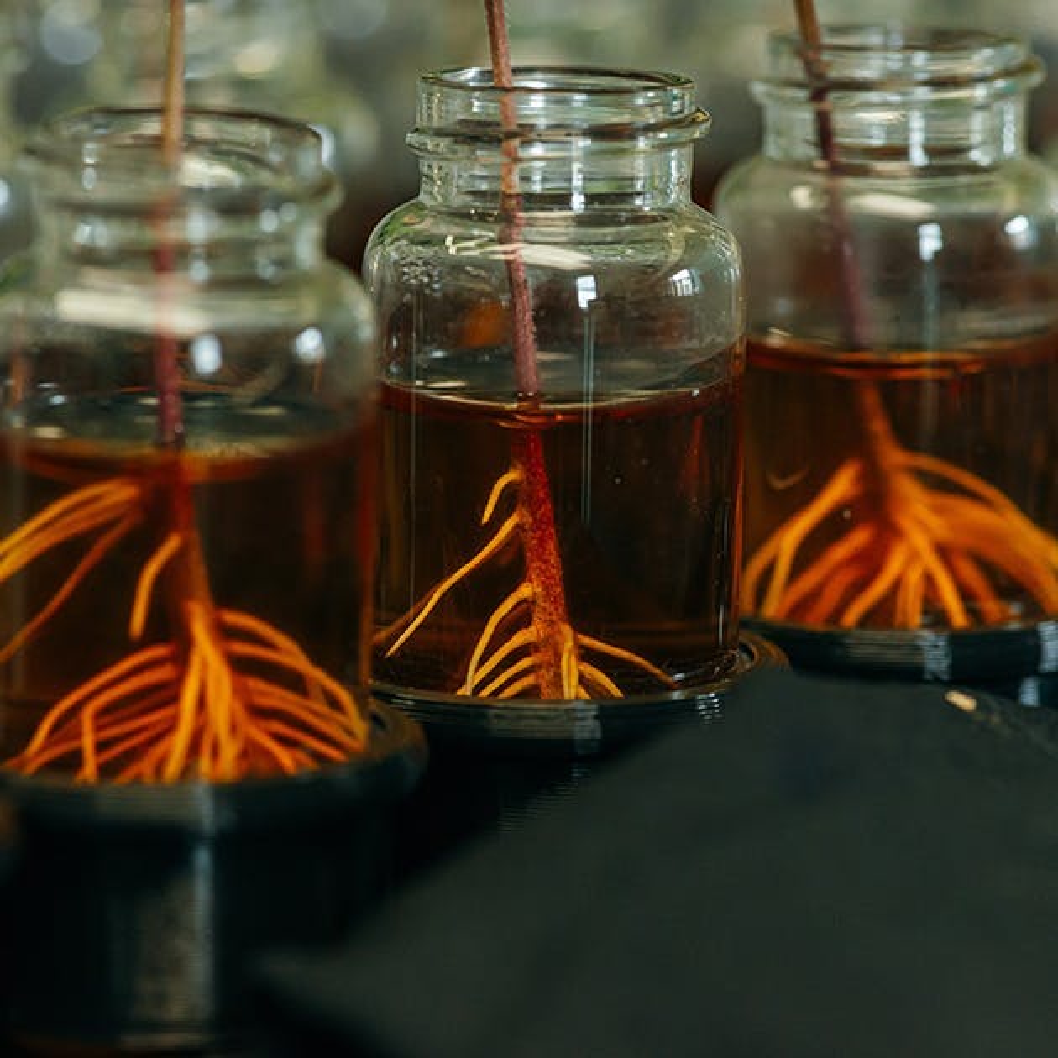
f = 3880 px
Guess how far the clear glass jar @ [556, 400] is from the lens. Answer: 0.663 m
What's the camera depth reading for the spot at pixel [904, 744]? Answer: 0.645 m
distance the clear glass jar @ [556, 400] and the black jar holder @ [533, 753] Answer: 0.061 m
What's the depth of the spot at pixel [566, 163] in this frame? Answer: 0.660 m
